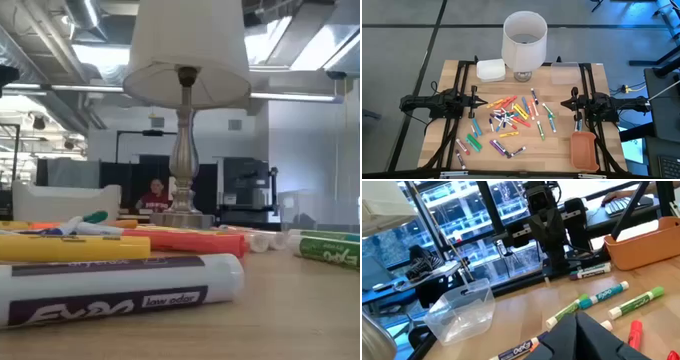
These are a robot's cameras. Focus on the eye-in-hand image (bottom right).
the markers at 633,302 offset left or right (centimeters):
right 13.6
end effector to the markers at 633,302 axial (centimeters):
30.9
